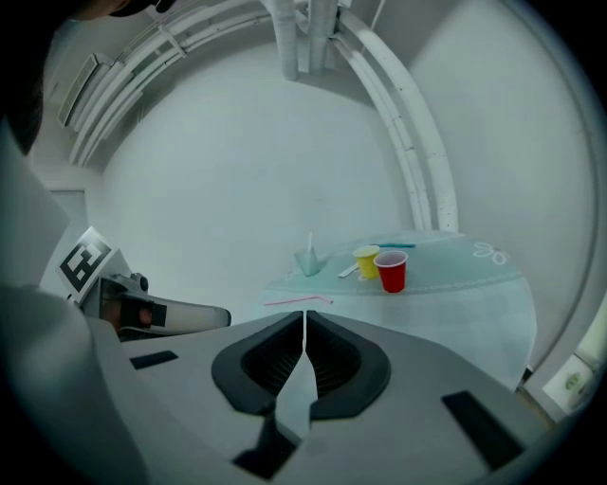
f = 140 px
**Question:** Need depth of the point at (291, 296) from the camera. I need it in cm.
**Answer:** 42.9cm, roughly.

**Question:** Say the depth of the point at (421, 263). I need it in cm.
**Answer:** It's 33.5cm away.

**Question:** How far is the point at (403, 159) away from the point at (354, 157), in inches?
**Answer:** Just about 14.2in.

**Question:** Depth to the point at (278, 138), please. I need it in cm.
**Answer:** Depth: 83.4cm.

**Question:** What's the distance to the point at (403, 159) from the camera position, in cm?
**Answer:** It's about 55.6cm away.

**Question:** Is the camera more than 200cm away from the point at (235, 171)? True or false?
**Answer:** False.

